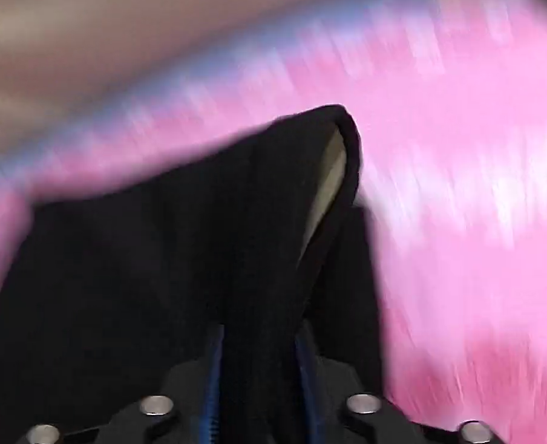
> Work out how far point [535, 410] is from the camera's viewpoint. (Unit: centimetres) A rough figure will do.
11 centimetres
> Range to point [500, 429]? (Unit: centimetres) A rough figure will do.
11 centimetres
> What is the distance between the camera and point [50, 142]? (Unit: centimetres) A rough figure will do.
66 centimetres
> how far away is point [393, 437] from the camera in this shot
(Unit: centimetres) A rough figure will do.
7 centimetres
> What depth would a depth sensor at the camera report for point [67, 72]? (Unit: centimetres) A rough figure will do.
49 centimetres
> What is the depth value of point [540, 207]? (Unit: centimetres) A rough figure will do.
18 centimetres
